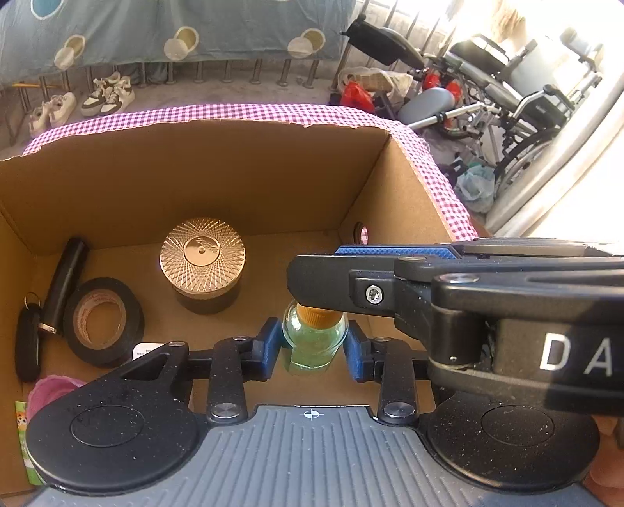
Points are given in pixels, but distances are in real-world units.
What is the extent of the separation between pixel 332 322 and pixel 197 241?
0.111m

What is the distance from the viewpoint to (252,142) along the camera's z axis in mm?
163

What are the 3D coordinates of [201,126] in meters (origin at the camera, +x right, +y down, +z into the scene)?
(-0.063, -0.074, 0.145)

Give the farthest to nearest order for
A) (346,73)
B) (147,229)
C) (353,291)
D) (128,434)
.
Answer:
1. (346,73)
2. (147,229)
3. (353,291)
4. (128,434)

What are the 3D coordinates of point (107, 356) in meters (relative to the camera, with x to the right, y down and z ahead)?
(-0.133, 0.064, 0.147)

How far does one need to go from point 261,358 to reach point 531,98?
114.9cm

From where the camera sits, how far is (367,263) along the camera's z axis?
82 millimetres

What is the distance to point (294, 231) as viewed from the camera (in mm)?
249

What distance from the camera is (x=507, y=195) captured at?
0.986 m

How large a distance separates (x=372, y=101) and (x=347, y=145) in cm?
72.0

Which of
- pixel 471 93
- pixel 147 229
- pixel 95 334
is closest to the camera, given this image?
pixel 95 334

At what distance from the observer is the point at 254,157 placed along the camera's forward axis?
0.173 meters

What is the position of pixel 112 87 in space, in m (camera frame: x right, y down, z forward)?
(-0.879, -0.740, 0.886)

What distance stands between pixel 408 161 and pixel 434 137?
4.834 feet

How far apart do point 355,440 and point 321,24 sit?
4.826 ft

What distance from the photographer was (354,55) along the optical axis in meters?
1.250

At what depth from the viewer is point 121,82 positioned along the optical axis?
89.7cm

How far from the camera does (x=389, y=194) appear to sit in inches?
7.46

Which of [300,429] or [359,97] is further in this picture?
[359,97]

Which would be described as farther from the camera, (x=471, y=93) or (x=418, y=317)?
(x=471, y=93)

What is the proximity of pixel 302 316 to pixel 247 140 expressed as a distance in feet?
0.366

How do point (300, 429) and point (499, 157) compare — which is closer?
point (300, 429)

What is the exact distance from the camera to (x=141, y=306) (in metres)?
0.185
